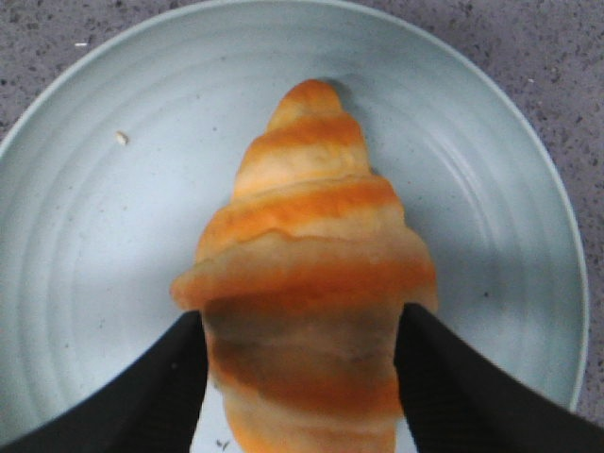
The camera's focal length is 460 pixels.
If I'm looking through this camera, how far away is the point at (334, 418)?
Approximately 12.8 cm.
Tell me if the point at (141, 398) is nearer to the camera than 3.1 cm.
no
Quick sanity check: the point at (70, 257) more than 9 cm out from the camera?
yes
Along the viewing direction, how far away is the point at (68, 42)?
16.5 cm, roughly.
For this photo, is the point at (300, 329) or the point at (416, 140) closer to the camera?
It's the point at (300, 329).
